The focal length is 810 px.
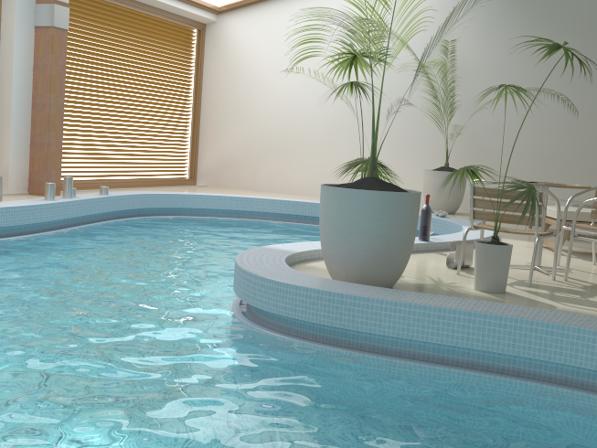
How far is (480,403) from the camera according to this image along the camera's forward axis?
12.7 feet

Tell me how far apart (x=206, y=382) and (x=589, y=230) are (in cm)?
422

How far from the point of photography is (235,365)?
4.19 meters

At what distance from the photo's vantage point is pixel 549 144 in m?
12.9

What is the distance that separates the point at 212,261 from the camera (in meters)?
7.69

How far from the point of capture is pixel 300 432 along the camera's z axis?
329 cm

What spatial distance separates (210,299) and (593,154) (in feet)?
28.5

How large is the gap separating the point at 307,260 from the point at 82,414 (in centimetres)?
326

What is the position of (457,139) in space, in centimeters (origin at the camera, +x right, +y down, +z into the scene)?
(259, -138, 1339)

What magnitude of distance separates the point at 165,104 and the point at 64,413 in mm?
11599

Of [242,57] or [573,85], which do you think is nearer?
[573,85]

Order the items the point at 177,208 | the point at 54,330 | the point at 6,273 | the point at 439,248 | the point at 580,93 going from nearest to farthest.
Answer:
the point at 54,330 → the point at 6,273 → the point at 439,248 → the point at 177,208 → the point at 580,93

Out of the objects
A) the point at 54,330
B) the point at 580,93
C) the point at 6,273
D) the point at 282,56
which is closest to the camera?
the point at 54,330

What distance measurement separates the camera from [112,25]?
499 inches

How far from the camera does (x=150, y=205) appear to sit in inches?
444

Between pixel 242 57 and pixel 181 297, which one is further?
pixel 242 57

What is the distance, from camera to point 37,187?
10.5 meters

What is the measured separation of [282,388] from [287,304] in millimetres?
1012

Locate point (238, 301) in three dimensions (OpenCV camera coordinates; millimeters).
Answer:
(-435, 554, 5812)

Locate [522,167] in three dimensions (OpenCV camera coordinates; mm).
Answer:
(3546, -894, 13044)

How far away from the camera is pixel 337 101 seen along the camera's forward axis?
1411cm

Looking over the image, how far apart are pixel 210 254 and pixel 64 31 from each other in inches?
169

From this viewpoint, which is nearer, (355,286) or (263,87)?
(355,286)
